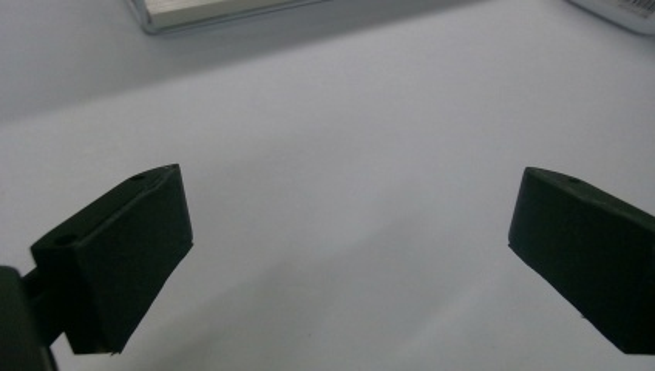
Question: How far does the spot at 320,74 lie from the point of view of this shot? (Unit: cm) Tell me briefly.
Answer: Maybe 21.2cm.

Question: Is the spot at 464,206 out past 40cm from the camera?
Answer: no

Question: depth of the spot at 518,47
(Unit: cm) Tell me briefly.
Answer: Roughly 26.7cm from the viewpoint.

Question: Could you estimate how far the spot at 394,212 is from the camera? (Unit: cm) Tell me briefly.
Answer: Approximately 16.2cm.

